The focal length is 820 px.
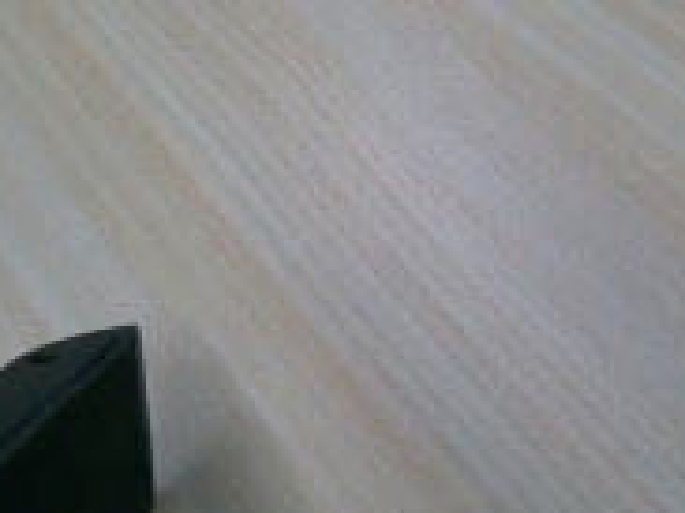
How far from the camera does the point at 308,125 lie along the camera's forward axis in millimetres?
128

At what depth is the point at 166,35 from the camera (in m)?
0.14

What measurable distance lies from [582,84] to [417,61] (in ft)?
0.09

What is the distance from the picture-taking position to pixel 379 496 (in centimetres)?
9.7

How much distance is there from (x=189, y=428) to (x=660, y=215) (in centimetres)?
7.1

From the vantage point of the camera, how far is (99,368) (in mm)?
73

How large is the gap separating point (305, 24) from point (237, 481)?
0.08 metres

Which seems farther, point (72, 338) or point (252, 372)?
point (252, 372)

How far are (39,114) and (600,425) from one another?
0.10 m

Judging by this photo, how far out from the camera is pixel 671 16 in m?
0.13

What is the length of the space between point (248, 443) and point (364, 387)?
16 millimetres

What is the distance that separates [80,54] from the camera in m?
0.14

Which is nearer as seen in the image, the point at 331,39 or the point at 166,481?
the point at 166,481

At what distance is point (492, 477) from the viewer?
0.10 metres

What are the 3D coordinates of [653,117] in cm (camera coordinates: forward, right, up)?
(12.1, 4.8, 2.1)

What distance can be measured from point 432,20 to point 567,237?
4.6 cm

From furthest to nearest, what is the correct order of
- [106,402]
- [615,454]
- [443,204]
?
[443,204] → [615,454] → [106,402]

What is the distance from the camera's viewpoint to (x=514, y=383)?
0.336 feet

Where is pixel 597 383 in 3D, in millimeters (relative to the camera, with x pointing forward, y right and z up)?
(101, 33, -16)

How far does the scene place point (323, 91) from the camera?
0.13 meters

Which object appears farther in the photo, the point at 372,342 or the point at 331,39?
the point at 331,39

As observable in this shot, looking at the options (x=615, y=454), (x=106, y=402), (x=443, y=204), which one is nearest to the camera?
(x=106, y=402)

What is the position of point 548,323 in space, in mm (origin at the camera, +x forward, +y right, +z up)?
(106, 28, -9)
